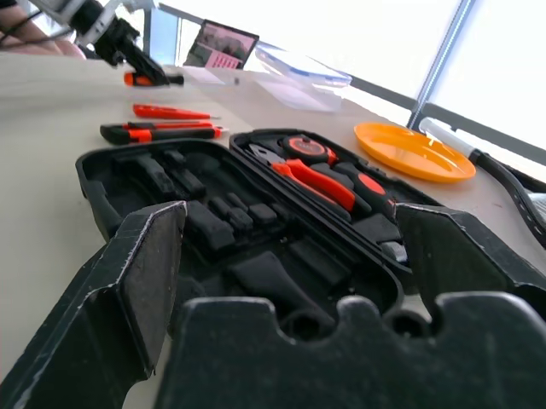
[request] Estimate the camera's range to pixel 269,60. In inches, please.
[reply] 25.8 in.
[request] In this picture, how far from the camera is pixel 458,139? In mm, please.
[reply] 618 mm.
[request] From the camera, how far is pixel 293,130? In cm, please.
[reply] 44.4 cm.
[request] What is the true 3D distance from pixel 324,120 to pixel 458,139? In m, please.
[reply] 0.249 m.
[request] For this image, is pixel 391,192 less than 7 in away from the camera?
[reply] Nope.
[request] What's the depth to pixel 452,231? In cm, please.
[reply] 7.3 cm.
